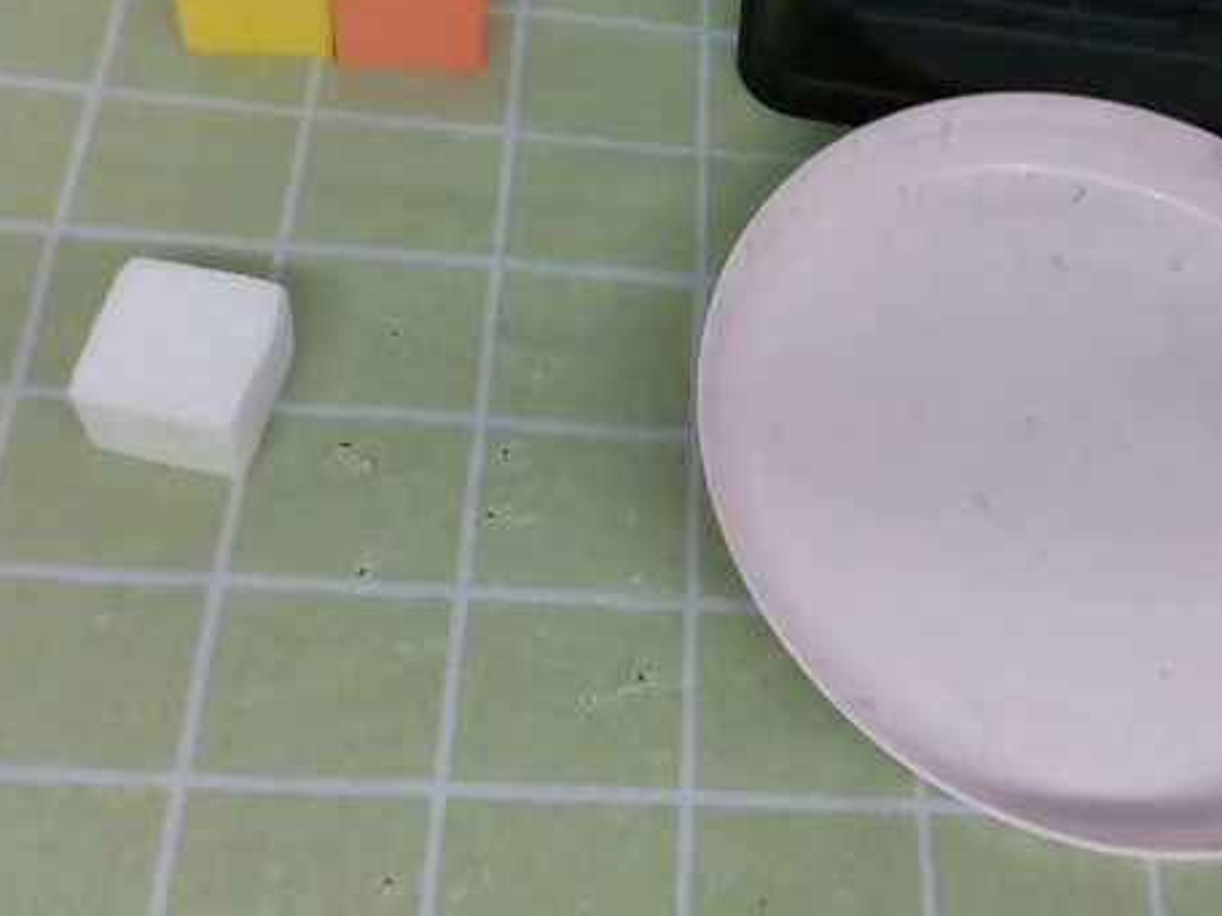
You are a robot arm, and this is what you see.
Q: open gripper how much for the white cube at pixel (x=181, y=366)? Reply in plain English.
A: Edge to edge, the white cube at pixel (x=181, y=366) spans 4 cm.
